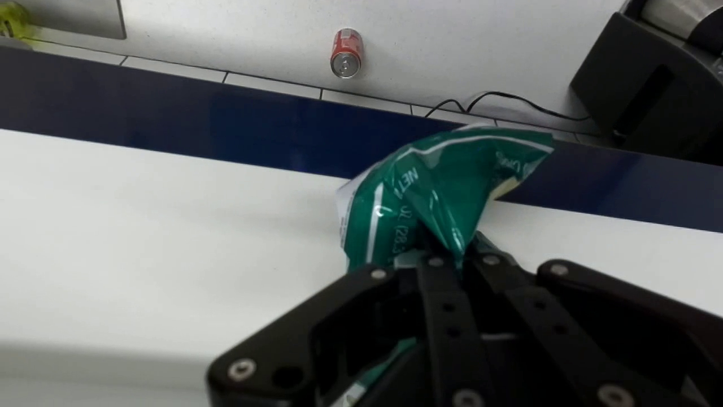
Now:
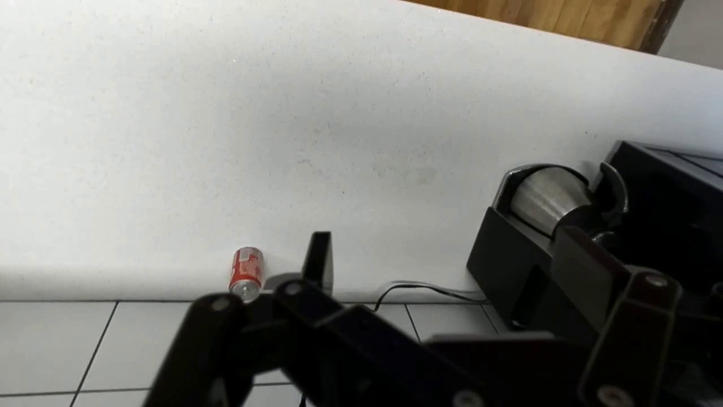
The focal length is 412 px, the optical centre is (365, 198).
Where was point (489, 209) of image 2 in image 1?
[615, 14]
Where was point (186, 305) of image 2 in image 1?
[287, 85]
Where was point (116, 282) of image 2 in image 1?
[226, 52]
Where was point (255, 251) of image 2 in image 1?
[355, 33]
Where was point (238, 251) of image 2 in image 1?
[339, 31]
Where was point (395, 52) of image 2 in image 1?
out of view
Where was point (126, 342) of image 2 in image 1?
hidden
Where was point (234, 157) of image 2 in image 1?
out of view
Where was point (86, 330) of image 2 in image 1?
hidden
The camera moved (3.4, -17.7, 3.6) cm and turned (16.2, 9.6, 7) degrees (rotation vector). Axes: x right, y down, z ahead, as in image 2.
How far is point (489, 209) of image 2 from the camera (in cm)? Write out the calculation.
In image 1: (615, 14)
Lens distortion: small
Corrected for the turn = (615, 14) rotated by (-16.2, -9.6, -7) degrees = (499, 129)
Parallax in y = 129 - 209 = -80 px
Pixels from centre = 129 - 198 = -69 px
Depth = (focal length × move down - pixels from centre × move ahead) / parallax = (412 × (-17.7) - (-69) × 3.6) / (-80) = (-7292.4 - (-248.4)) / (-80) = -7044 / (-80) = 88.0 cm
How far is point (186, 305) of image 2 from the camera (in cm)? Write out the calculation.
In image 1: (287, 85)
Lens distortion: small
Corrected for the turn = (287, 85) rotated by (-16.2, -9.6, -7) degrees = (210, 216)
Parallax in y = 216 - 305 = -89 px
Pixels from centre = 216 - 198 = 18 px
Depth = (focal length × move down - pixels from centre × move ahead) / parallax = (412 × (-17.7) - 18 × 3.6) / (-89) = (-7292.4 - 64.8) / (-89) = -7357.2 / (-89) = 82.7 cm
